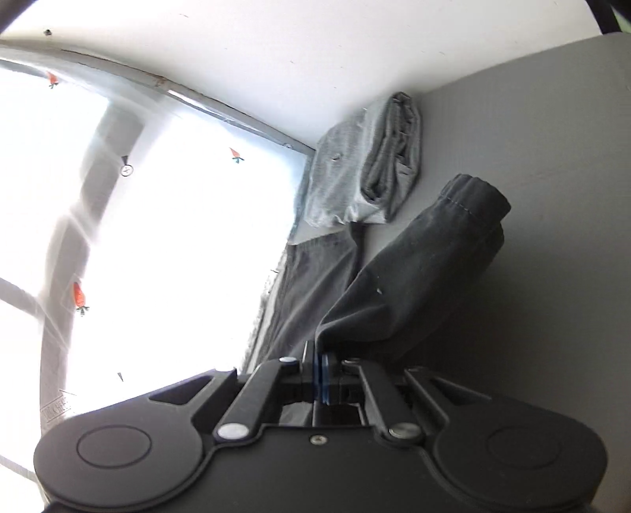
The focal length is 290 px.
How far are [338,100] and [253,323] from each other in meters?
0.546

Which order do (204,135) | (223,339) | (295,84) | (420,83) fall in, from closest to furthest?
(420,83) < (295,84) < (204,135) < (223,339)

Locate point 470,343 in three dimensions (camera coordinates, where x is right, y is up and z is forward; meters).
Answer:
(0.142, -0.067, 0.250)

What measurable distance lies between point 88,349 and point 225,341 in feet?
1.147

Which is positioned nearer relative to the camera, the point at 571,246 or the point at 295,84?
the point at 571,246

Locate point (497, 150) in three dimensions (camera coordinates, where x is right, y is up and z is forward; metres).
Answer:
(0.206, 0.144, 0.279)

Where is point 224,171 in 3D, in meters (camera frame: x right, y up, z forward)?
(-0.227, 0.239, 0.631)

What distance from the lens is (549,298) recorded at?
0.193 meters

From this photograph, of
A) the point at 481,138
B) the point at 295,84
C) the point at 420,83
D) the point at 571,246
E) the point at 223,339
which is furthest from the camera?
the point at 223,339

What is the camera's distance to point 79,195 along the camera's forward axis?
463 millimetres

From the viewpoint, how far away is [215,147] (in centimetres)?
61.2

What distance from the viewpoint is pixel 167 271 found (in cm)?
59.7

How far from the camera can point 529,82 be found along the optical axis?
24.3 centimetres

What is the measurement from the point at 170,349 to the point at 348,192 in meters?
0.518

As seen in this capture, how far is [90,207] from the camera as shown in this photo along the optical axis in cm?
48.1

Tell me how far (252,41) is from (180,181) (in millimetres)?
347

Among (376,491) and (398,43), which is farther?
(398,43)

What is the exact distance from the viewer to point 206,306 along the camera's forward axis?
0.661 m

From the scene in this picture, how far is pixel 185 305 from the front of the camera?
626 mm

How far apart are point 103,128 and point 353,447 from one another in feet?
2.475

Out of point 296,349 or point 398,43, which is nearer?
point 398,43

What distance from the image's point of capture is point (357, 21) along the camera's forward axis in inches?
12.34

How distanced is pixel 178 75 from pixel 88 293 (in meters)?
0.539
